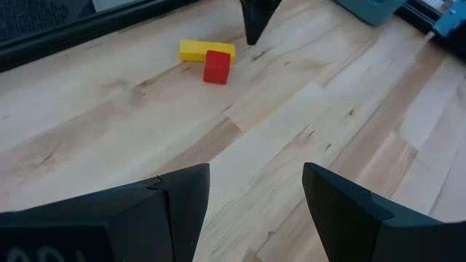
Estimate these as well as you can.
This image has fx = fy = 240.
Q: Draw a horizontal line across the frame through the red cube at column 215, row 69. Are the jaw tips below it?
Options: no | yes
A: yes
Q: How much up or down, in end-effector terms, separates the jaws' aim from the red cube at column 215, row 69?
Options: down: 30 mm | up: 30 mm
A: up: 30 mm
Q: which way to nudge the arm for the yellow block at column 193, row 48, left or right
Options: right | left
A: left
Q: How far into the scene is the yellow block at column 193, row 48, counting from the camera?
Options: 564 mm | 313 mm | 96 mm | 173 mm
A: 313 mm
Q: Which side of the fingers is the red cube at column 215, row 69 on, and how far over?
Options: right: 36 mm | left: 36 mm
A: left: 36 mm
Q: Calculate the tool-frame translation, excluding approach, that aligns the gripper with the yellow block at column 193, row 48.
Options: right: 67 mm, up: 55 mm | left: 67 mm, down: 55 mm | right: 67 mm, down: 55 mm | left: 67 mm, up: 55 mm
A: left: 67 mm, up: 55 mm
